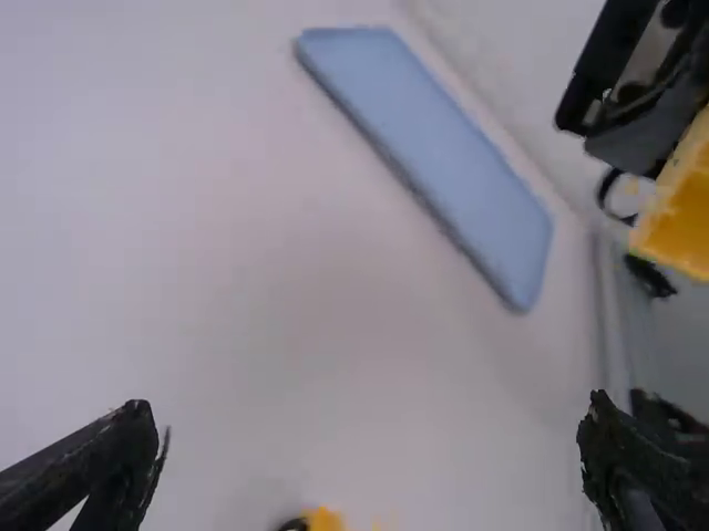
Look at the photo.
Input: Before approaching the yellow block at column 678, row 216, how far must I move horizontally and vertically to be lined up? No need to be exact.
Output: 9 cm right and 3 cm up, roughly.
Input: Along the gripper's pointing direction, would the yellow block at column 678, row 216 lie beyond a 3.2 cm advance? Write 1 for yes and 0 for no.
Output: 1
